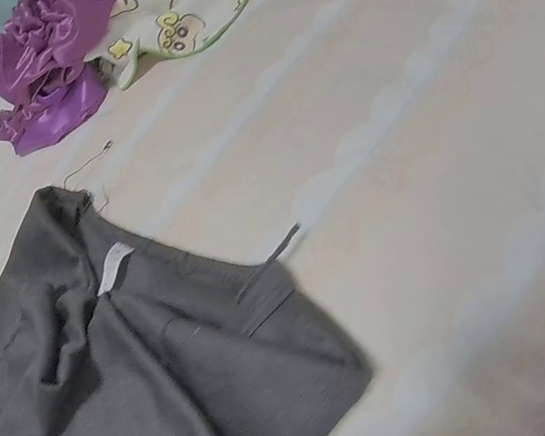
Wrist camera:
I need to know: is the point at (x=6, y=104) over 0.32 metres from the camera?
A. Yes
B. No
A
